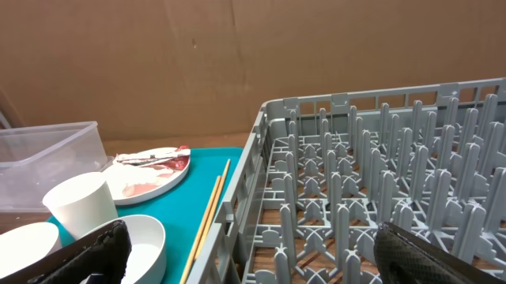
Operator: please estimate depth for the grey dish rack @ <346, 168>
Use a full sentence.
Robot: The distance from the camera to the grey dish rack comes out to 0.404 m.
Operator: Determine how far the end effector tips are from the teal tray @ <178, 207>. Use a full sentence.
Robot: From the end effector fingertips to the teal tray it is 0.347 m.
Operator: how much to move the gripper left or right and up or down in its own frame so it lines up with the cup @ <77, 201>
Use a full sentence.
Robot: To center the cup @ <77, 201> on the tool axis, the gripper moves 0.219 m left and 0.131 m down.
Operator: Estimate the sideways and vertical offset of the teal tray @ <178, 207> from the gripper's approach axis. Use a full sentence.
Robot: Aligning the claw with the teal tray @ <178, 207> in the gripper's frame takes 0.118 m left and 0.198 m down.
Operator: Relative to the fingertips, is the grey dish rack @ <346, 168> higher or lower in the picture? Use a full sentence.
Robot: The grey dish rack @ <346, 168> is higher in the picture.
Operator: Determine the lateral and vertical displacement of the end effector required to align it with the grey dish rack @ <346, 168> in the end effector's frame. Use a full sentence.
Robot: The in-plane displacement from the gripper axis to the grey dish rack @ <346, 168> amounts to 0.149 m right and 0.136 m down.
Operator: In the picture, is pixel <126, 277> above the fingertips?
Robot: No.
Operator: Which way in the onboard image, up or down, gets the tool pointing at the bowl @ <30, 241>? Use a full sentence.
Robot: The gripper, to aim squarely at the bowl @ <30, 241>, must move in the image down.
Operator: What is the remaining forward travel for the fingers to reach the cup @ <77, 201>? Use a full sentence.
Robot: In the pointing direction, the distance still to close between the jaws and the cup @ <77, 201> is 0.186 m.
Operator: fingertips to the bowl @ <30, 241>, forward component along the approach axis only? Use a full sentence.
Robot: Ignoring sideways offset, the bowl @ <30, 241> is ahead of the fingertips along the tool axis by 0.186 m.
